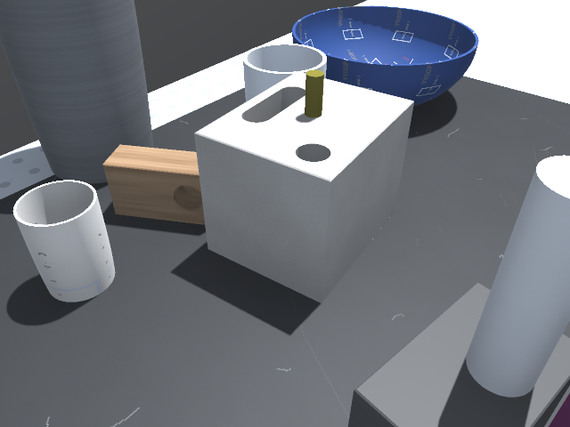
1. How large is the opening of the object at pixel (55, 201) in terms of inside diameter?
3.2 cm
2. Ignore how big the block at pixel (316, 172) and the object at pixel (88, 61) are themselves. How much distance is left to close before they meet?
8.4 cm
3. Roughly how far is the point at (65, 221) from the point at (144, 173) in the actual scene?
6.5 cm
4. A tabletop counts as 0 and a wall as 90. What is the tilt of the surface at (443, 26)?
84°
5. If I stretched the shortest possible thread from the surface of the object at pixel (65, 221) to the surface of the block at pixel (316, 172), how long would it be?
4.6 cm
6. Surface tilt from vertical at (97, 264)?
2°
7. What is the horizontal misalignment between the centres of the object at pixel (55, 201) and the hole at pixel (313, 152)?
11.2 cm
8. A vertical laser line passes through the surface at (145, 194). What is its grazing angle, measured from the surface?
0°
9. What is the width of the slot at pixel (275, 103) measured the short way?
1.5 cm
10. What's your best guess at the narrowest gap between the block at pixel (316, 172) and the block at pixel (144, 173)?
0.8 cm
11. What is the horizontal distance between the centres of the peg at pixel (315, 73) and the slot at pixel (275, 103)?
2.1 cm
